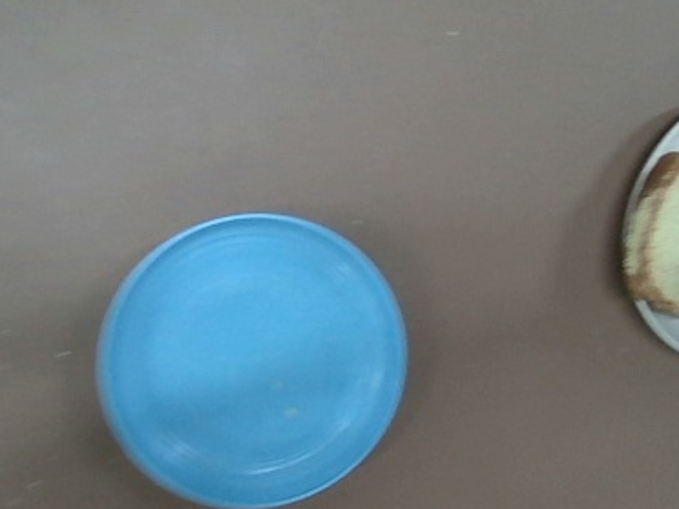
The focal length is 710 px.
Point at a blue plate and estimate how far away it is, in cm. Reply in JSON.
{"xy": [254, 340], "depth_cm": 47.8}
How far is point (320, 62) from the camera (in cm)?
44.8
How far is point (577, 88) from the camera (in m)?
0.478
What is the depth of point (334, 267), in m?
0.468
